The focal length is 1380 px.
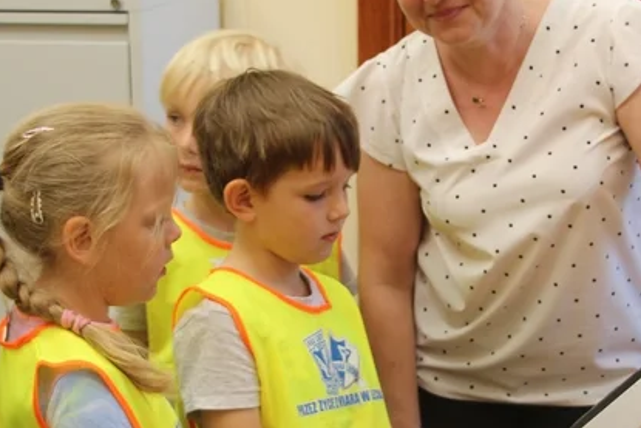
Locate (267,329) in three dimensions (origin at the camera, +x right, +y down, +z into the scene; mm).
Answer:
(-64, 141, 1674)

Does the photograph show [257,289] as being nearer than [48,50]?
Yes

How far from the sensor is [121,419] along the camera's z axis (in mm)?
1493

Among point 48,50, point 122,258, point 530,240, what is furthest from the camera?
point 48,50

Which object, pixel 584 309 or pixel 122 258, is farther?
pixel 584 309

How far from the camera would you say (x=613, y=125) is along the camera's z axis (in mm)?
1869

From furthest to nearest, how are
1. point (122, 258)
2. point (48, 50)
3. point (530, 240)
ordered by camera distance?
1. point (48, 50)
2. point (530, 240)
3. point (122, 258)

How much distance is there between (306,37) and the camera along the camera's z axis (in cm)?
314

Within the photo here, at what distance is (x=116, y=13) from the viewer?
8.60 feet

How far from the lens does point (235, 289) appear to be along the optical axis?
5.57ft

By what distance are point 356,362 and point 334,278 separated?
0.70 ft

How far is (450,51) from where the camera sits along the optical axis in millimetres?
1943

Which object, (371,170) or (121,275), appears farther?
(371,170)

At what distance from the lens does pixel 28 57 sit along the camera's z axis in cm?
266

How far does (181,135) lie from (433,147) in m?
0.37

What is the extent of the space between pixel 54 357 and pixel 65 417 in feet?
0.23

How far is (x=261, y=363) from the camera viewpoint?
1.66 m

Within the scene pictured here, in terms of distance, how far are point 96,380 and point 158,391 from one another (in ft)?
0.27

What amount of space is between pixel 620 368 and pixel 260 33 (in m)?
1.46

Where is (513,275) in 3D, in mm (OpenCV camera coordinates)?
(267, 86, 1897)

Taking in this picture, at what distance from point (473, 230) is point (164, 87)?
520 millimetres

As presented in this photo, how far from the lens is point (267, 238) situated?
1.72m

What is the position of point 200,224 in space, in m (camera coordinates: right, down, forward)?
(-0.17, 0.02, 1.96)
